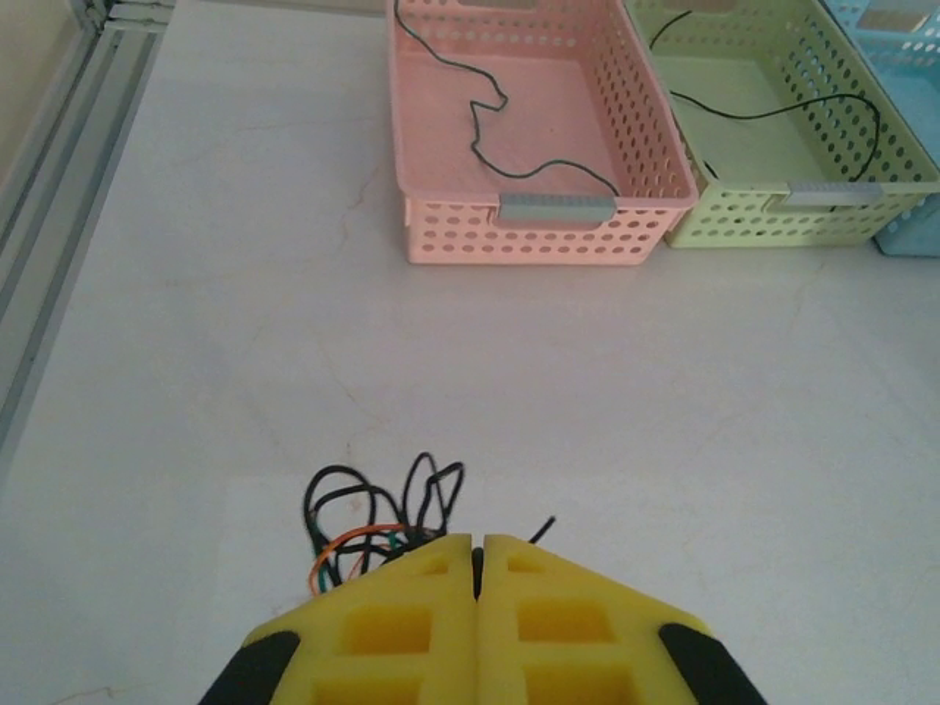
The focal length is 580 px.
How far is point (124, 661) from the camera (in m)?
0.291
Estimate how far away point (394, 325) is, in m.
0.411
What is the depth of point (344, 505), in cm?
34.4
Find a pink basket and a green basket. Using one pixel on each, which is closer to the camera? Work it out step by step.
Pink basket: at (589, 106), depth: about 55.5 cm
Green basket: at (790, 191), depth: about 41.4 cm
Depths: 41.4 < 55.5
Answer: green basket
